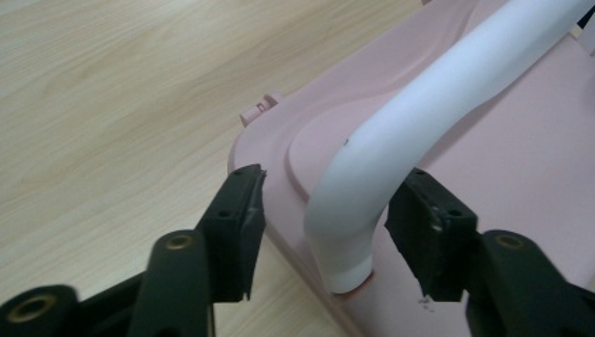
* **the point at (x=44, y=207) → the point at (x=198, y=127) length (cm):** 13.9
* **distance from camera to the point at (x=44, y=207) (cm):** 24.5
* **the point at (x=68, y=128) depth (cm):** 26.5
